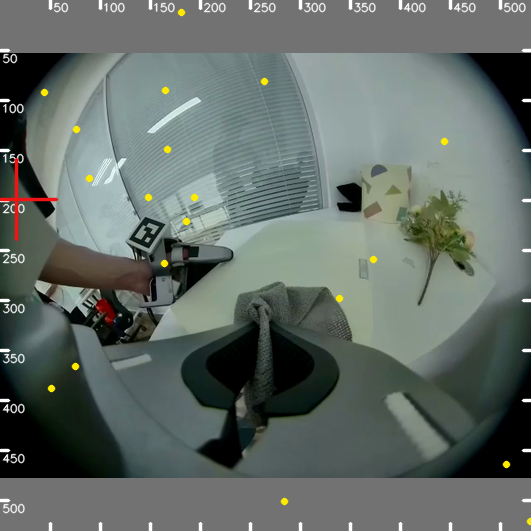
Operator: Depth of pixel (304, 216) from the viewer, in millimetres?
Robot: 504
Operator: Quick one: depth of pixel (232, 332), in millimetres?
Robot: 80
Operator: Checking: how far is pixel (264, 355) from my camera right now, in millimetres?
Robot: 87
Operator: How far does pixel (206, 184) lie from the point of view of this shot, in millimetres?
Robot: 525
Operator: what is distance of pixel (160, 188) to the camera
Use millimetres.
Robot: 516
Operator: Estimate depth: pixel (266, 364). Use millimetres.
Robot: 83
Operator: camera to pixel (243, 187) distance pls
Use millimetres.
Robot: 536
